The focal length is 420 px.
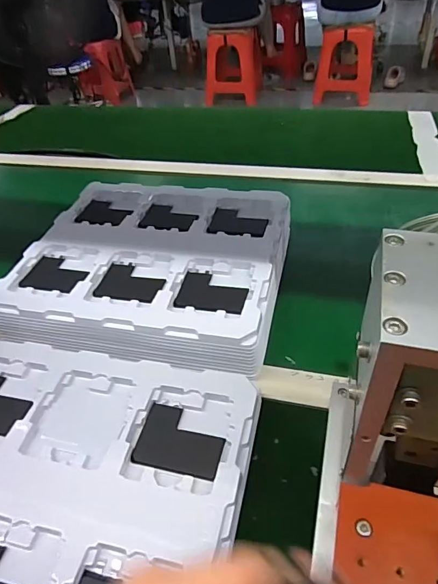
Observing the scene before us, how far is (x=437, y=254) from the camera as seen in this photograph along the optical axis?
203 millimetres

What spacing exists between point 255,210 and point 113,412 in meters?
0.322

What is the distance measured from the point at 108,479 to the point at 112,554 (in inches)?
2.18

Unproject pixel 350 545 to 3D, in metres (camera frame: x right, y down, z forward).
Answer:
(0.074, 0.142, 0.236)

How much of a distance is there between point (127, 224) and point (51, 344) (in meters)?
0.198

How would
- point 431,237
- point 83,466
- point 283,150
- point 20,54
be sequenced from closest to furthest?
point 431,237
point 83,466
point 283,150
point 20,54

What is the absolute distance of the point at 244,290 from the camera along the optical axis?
0.467 m

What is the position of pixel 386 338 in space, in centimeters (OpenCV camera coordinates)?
(6.9, 1.9, 17.0)

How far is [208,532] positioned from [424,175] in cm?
67.0

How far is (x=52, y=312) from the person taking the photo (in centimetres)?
45.8

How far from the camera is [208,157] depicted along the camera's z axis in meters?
1.096

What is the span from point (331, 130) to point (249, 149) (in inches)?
7.66

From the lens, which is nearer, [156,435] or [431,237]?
[431,237]

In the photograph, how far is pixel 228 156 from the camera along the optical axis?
3.479 feet

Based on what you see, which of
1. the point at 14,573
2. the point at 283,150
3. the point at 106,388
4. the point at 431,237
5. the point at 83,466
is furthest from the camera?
the point at 283,150

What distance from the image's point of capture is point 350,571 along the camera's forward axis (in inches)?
9.01

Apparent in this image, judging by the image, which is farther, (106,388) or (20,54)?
(20,54)

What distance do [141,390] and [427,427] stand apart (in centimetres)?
27.6

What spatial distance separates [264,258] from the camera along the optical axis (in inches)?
19.36

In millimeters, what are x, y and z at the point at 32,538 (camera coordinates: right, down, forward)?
(-144, 190, 331)

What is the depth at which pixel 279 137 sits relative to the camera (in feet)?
3.111

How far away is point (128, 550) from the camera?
317 mm

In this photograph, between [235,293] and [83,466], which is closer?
[83,466]
